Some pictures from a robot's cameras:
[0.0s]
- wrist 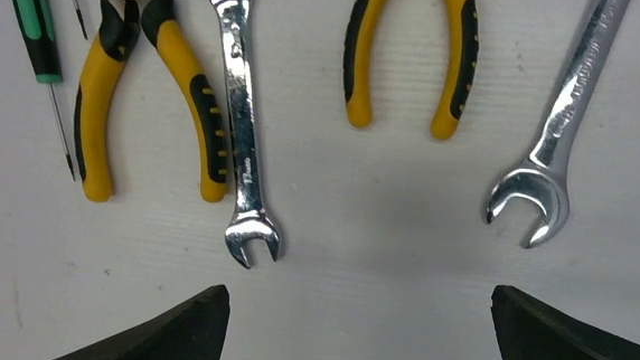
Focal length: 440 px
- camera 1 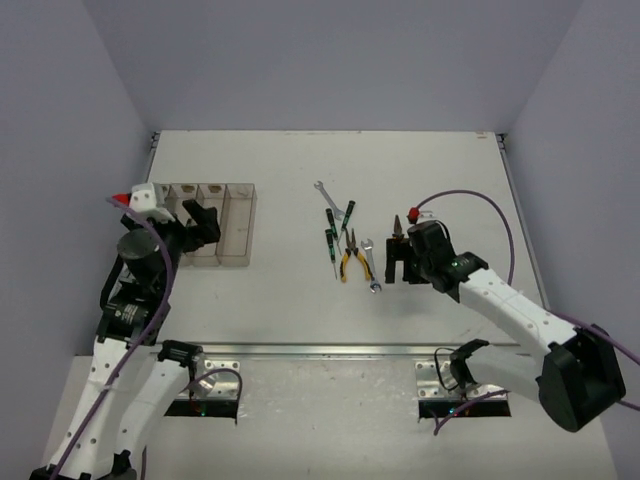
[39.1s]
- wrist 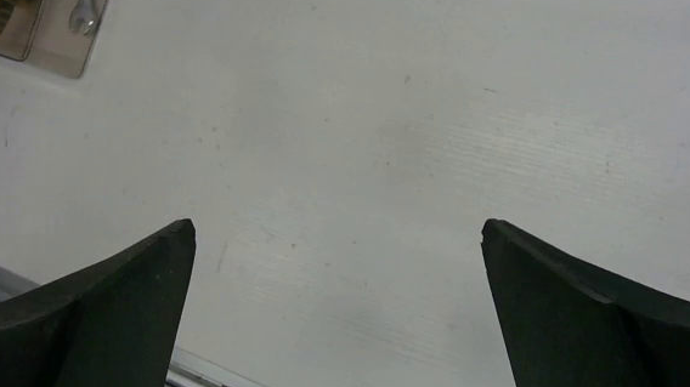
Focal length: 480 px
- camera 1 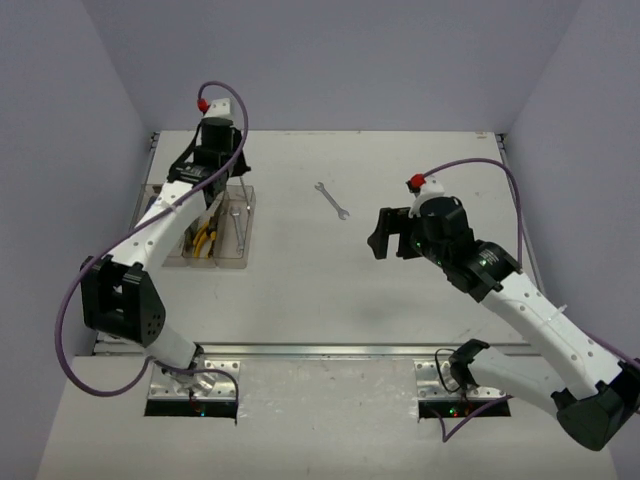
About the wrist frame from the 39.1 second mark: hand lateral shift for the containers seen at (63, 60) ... left by 26.4 cm
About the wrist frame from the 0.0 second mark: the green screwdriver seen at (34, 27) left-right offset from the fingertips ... left by 15.2 cm
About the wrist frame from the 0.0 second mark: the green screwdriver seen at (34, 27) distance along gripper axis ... 12.7 cm
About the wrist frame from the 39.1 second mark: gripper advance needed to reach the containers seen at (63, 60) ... 29.7 cm
